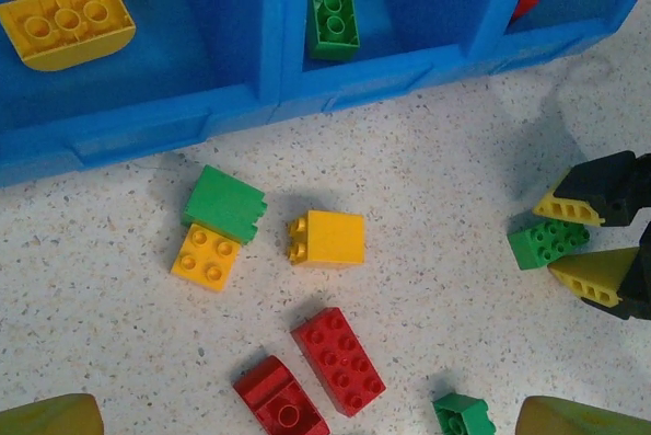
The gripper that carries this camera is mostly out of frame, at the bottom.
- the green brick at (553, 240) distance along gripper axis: 24.9 cm.
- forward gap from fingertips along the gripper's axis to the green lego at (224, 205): 16.6 cm.
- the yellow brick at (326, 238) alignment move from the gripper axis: 1.1 cm right, 3.4 cm down.
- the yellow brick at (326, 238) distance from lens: 26.4 cm.
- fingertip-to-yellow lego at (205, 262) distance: 17.1 cm.
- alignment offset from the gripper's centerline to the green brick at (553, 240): 19.8 cm right, 6.7 cm down.
